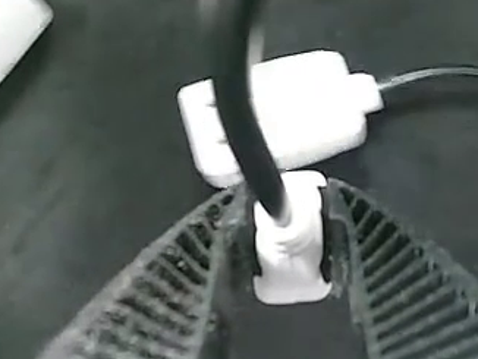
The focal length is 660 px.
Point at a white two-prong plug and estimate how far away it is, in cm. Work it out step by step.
Location: (288, 251)
Edge pixels: (286, 173), (293, 304)
Apparent size = √((293 - 286)² + (304 - 173)²) = 131 px
True size ≈ 2.6 cm
Distance = focal length · true size / apparent size = 660 · 2.6 / 131 = 13.1 cm
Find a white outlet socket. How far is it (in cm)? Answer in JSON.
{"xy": [279, 115], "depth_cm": 19.3}
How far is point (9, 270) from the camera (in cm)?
20.1
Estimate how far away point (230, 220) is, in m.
0.118
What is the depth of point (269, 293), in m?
0.130
